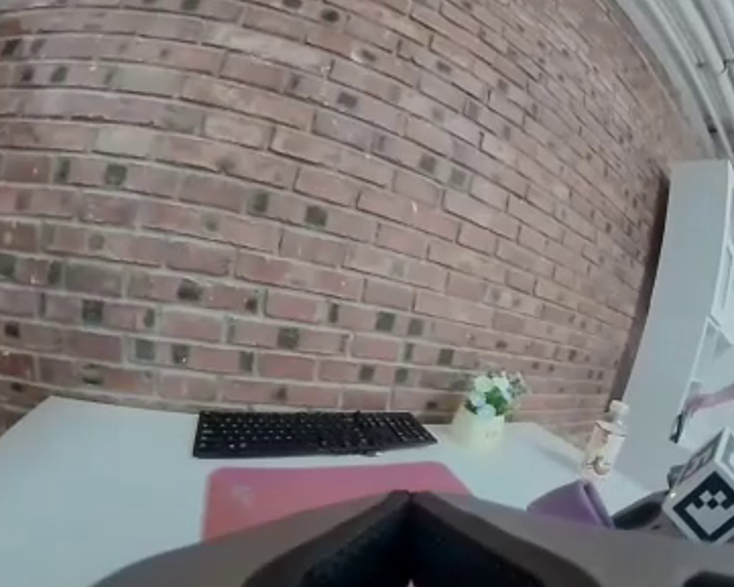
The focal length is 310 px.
Q1. I want the one farther from the camera, the cloth located at (576,496) or the surface at (423,218).
a) the cloth located at (576,496)
b) the surface at (423,218)
A1. b)

Q2. depth from camera for the surface at (438,553)
a) 72 mm
b) 372 mm
c) 215 mm
d) 125 mm
A2. a)

Q3. Now find how far the surface at (303,531) is from the cloth located at (576,496).
a) 76 mm
b) 163 mm
c) 739 mm
d) 347 mm
A3. d)

Q4. Estimate the camera's range to the surface at (303,531).
a) 70 mm
b) 40 mm
A4. a)

Q5. Depth to the surface at (688,417), please.
a) 174 mm
b) 728 mm
c) 85 mm
d) 356 mm
A5. b)

Q6. Is the surface at (505,453) at less than 1000 mm from the camera?
a) Yes
b) No
A6. a)

Q7. What depth would a depth sensor at the camera report for the surface at (165,358)?
a) 4156 mm
b) 2064 mm
c) 509 mm
d) 1025 mm
A7. c)

Q8. Depth to the surface at (236,358), please.
a) 554 mm
b) 797 mm
c) 1146 mm
A8. a)

